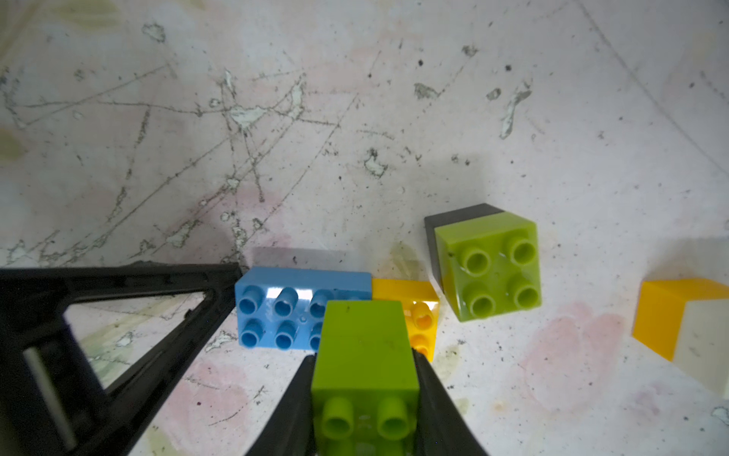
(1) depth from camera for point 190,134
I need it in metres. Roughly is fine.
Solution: Approx. 0.12 metres.
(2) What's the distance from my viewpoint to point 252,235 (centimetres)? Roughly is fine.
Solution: Approx. 13 centimetres.
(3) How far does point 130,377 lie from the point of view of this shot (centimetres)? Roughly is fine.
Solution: Approx. 9 centimetres.
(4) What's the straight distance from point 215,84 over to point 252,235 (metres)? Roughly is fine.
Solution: Approx. 0.07 metres.
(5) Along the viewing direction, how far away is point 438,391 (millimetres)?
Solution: Approx. 74 millimetres.
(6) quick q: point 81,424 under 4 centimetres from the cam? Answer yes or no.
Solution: No.
